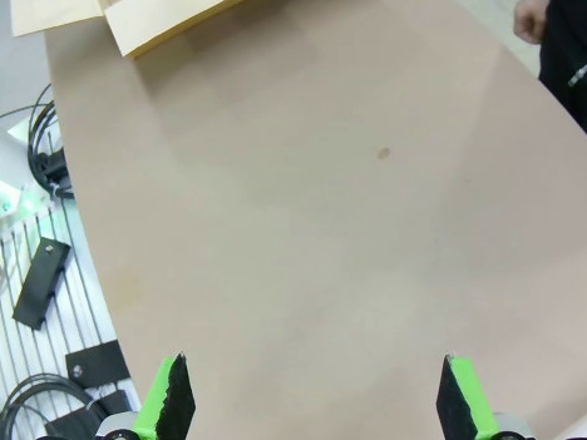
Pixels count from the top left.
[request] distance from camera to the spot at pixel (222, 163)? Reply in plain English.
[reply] The spot at pixel (222, 163) lies at roughly 0.521 meters from the camera.
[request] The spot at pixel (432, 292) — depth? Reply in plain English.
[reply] The range from the camera to the spot at pixel (432, 292) is 0.431 meters.
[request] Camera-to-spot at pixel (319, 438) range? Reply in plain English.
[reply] Relative to the camera, the spot at pixel (319, 438) sits at a depth of 0.395 meters.
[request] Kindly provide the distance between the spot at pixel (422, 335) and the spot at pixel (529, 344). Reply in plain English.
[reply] The distance from the spot at pixel (422, 335) to the spot at pixel (529, 344) is 0.111 meters.
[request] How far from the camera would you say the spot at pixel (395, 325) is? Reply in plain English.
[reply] Relative to the camera, the spot at pixel (395, 325) sits at a depth of 0.425 meters.
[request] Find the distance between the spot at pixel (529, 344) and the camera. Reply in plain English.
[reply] The camera sees the spot at pixel (529, 344) at a depth of 0.396 meters.
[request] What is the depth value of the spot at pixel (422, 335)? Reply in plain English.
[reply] The range from the camera to the spot at pixel (422, 335) is 0.417 meters.
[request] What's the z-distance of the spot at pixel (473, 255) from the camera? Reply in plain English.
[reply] From where the picture was taken, the spot at pixel (473, 255) is about 0.438 meters away.
